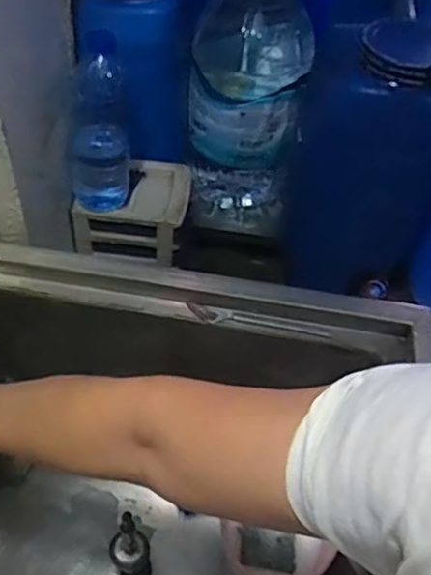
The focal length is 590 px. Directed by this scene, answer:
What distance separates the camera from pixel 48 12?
0.68 meters

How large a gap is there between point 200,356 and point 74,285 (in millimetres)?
290

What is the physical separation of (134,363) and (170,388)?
611mm

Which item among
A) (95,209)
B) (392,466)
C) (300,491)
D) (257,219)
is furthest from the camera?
(257,219)

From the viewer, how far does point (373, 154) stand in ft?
2.79

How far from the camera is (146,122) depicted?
87.8cm

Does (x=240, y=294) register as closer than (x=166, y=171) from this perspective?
Yes

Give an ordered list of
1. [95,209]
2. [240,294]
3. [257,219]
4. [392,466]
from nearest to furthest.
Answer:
[392,466], [240,294], [95,209], [257,219]

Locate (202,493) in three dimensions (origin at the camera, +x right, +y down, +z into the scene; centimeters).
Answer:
(-0.8, 12.0, 34.5)

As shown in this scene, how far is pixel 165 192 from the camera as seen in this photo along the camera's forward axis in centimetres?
88.5

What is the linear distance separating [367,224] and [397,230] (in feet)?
0.16

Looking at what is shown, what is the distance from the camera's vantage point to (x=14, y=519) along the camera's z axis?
85.2cm

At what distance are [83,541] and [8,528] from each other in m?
0.11

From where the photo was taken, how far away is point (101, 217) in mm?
865

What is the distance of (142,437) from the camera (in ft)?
1.27

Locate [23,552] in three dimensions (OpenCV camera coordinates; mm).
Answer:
(-270, 372, 826)

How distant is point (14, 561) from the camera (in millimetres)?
821

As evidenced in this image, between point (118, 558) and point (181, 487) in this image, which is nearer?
point (181, 487)

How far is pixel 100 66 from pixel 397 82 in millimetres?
348

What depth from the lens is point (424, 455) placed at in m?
0.24

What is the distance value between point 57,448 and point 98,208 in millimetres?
503

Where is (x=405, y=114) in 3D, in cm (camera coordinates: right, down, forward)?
(23.3, -21.3, 73.0)
